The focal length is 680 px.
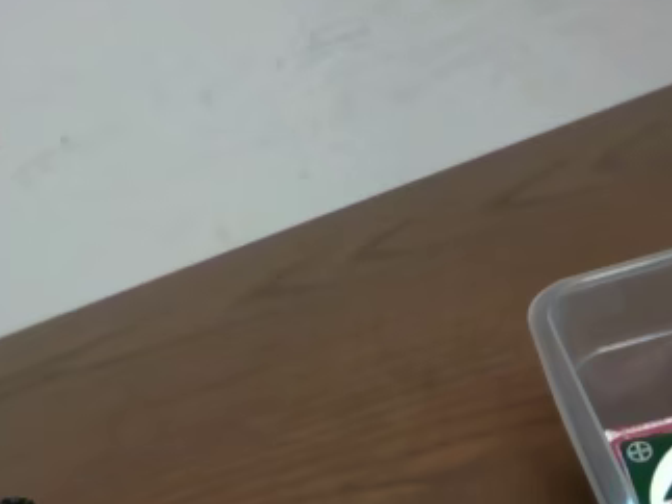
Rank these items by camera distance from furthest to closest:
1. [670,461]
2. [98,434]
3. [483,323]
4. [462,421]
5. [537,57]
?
[537,57] → [98,434] → [483,323] → [462,421] → [670,461]

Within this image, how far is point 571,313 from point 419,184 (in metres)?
0.40

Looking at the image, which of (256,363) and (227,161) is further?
(227,161)

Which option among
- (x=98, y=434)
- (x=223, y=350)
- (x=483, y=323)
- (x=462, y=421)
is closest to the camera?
(x=462, y=421)

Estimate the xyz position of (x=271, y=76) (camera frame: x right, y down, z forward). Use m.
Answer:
(-0.054, -0.147, 0.578)

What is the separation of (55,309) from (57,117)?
0.602 ft

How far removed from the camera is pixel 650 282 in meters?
0.25

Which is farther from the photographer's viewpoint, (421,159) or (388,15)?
(421,159)

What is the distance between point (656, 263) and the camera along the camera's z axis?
0.802 feet

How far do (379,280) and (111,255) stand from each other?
0.27m

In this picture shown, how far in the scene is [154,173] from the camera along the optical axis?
0.60 meters

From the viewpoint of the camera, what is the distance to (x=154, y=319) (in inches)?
22.41

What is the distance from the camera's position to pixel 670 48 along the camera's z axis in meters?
0.61

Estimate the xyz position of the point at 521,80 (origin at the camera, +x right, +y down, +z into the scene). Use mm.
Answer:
(165, -152, 606)

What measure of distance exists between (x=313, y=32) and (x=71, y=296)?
328mm

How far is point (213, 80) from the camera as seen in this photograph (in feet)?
1.88

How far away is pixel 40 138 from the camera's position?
1.892 ft

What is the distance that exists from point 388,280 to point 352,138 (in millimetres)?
168

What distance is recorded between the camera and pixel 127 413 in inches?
18.05

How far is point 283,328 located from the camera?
1.601 feet

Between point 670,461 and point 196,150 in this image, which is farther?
point 196,150

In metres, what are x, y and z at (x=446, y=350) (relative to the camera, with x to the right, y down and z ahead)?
(0.066, 0.059, 0.401)

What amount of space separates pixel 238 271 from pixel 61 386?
17.1 cm
